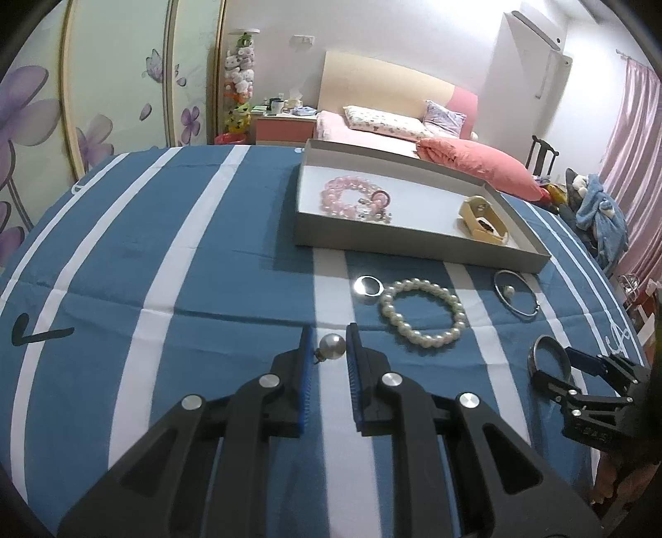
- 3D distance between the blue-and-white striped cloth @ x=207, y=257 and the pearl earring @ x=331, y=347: 5.4 inches.
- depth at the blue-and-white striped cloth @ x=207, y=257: 7.7 inches.
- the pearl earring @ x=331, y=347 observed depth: 4.6 inches.
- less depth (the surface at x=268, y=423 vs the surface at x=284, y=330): The surface at x=268, y=423.
